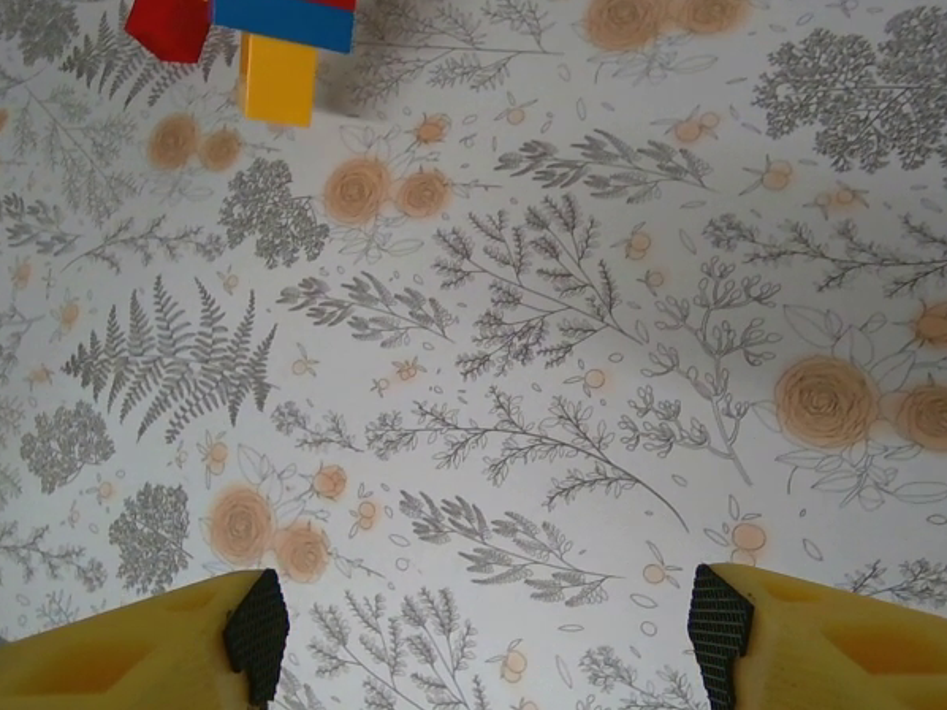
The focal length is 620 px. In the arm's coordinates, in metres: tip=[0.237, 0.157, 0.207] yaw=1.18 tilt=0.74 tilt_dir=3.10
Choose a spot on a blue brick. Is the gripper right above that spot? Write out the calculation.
Blue brick: at (246, 8)
Spot straight below the gripper: (615, 541)
Gap right in the picture: about -0.144 m
Gap up in the picture: about 0.244 m
Picture right, in the arm's axes = (cos(yaw), sin(yaw)) = (cos(1.18), sin(1.18)) = (0.381, 0.925)
Picture up, in the arm's axes = (-sin(yaw), cos(yaw)) = (-0.925, 0.381)
Move = gap right * picture right + gap up * picture up = -0.144 * (0.381, 0.925) + 0.244 * (-0.925, 0.381) = (-0.281, -0.040) m
Goal = tip + move = (0.237, 0.157) + (-0.281, -0.040) = (-0.044, 0.117) m
Length of the move = sqrt((-0.281)^2 + (-0.040)^2) = 0.284 m
Lined up (within 0.02 m)? 0.284 >= 0.02, so no
